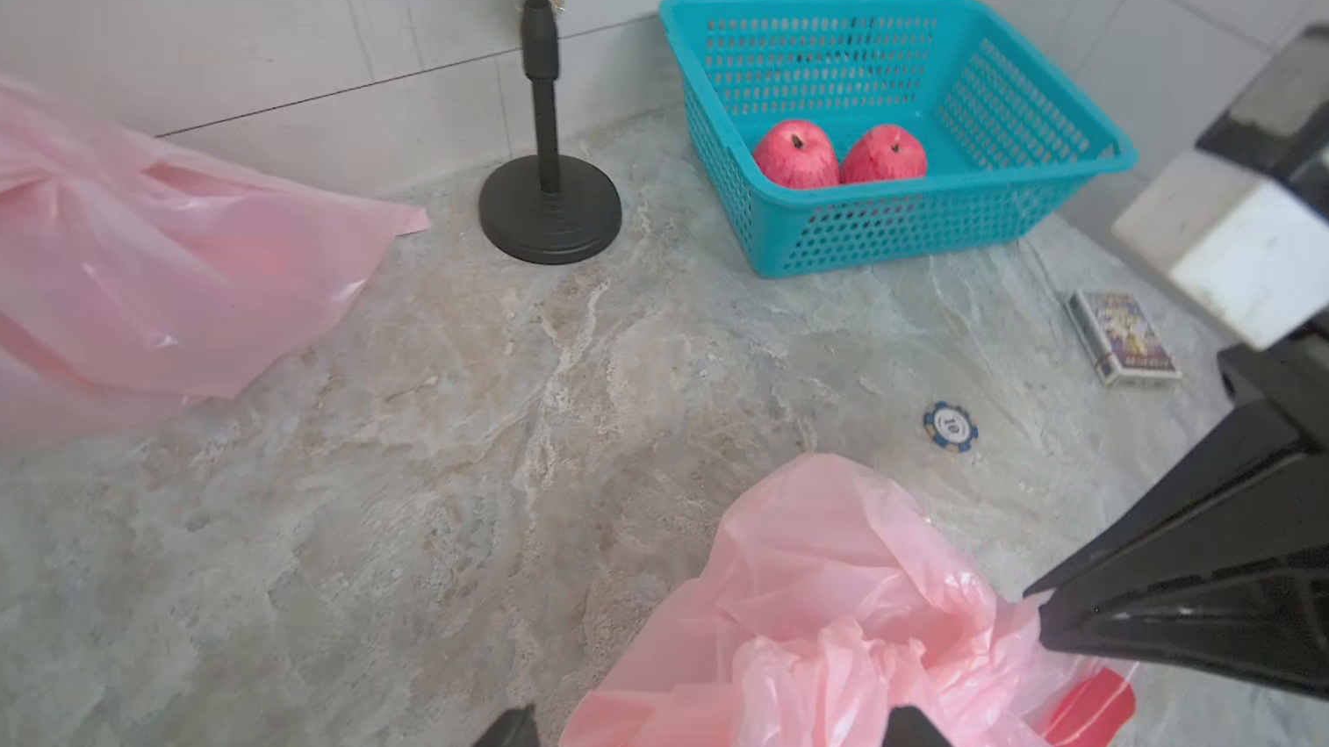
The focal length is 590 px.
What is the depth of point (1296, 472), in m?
0.148
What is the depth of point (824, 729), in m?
0.142
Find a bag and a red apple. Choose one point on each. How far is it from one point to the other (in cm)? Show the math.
Bag: pixel (117, 272), depth ≈ 25.8 cm
Red apple: pixel (889, 155), depth ≈ 48.2 cm
Offset across the image ≈ 42.3 cm
Depth offset = 48.2 - 25.8 = 22.4 cm
Distance = √(offset across the image² + depth offset²) = √(42.3² + 22.4²) = 47.9 cm
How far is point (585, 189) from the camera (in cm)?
47.6
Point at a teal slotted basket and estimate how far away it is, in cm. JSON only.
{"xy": [842, 61], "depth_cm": 58.8}
